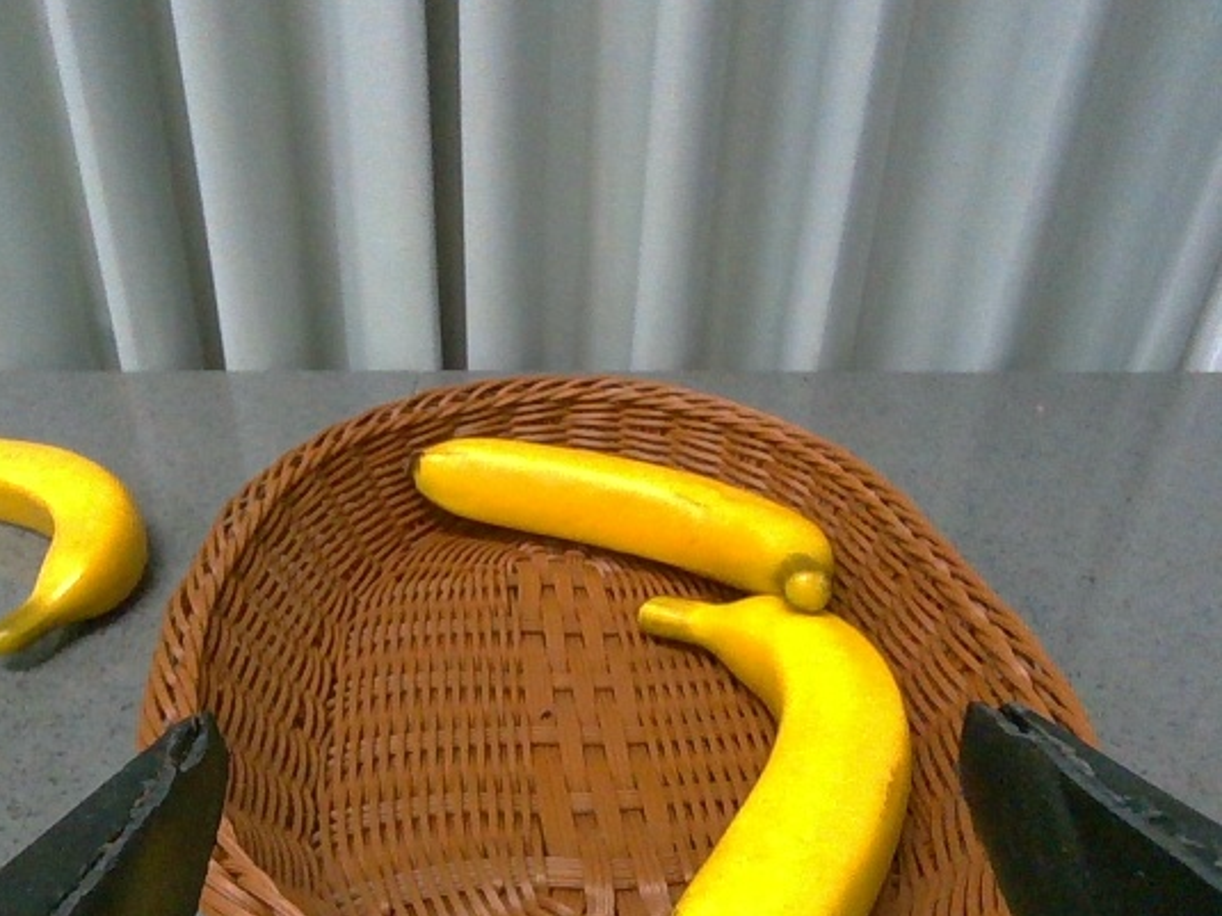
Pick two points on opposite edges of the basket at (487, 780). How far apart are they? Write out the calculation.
Real size ≈ 24.6 cm
Opposite edges: (142, 720), (1086, 720)
Apparent size = 1086 - 142 = 944 px
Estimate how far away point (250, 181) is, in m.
0.59
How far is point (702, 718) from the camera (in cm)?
31.8
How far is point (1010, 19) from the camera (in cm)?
54.9
